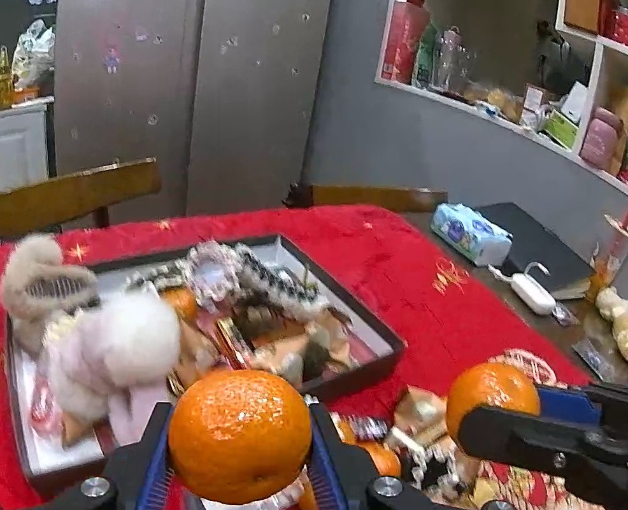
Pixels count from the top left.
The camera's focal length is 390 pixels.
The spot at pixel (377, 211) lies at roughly 70 cm from the camera.
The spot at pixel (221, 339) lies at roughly 33 cm from the camera.
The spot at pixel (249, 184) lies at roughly 140 cm from the camera.
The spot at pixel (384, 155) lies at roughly 123 cm from the camera.
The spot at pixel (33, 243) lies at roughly 27 cm from the camera.
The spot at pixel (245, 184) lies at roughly 139 cm from the camera.
